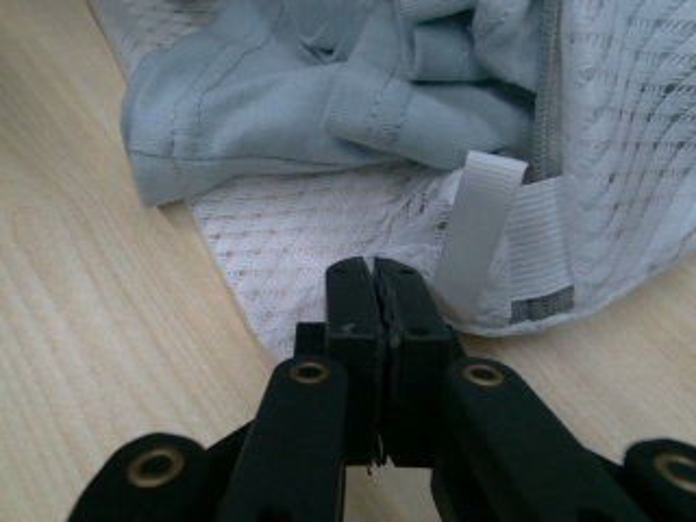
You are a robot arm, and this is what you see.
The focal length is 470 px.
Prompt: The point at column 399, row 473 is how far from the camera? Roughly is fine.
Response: 11 centimeters

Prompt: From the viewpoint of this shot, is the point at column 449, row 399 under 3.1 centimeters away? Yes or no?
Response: no

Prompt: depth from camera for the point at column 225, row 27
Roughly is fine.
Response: 15 centimeters

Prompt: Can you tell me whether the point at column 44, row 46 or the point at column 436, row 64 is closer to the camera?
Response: the point at column 436, row 64

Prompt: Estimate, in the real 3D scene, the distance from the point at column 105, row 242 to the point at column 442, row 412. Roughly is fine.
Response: 11 centimeters

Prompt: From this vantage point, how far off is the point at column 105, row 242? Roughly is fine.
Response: 13 centimeters

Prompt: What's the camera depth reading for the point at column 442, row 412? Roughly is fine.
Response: 7 centimeters

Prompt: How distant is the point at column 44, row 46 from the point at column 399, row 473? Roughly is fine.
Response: 17 centimeters

